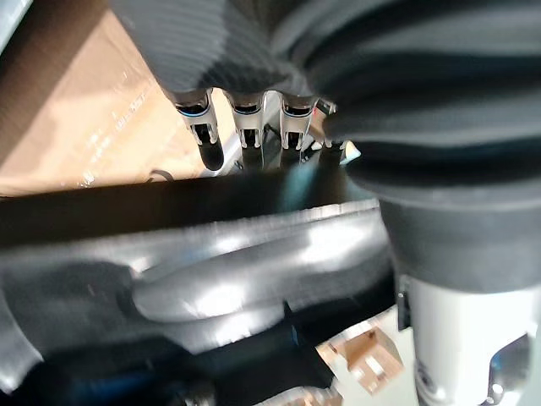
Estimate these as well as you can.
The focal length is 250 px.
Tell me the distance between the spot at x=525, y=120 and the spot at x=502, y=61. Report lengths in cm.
1.1

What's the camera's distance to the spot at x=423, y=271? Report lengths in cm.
6.8

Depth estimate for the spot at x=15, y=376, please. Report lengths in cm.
9.3

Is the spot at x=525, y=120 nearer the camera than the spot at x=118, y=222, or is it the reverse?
spot at x=525, y=120

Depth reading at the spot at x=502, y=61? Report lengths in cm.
4.3

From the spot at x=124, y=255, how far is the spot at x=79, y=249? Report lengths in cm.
1.4

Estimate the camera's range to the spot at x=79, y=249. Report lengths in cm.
7.8

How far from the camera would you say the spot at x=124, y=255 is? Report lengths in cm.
9.0

